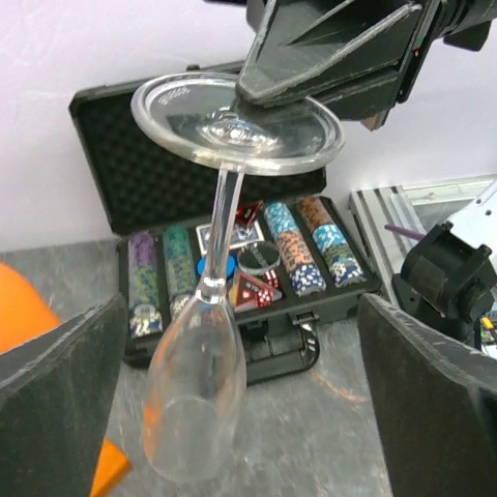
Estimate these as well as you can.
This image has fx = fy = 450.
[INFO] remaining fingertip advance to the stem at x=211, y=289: 2.3 cm
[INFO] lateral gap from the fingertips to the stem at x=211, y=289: 1.4 cm left
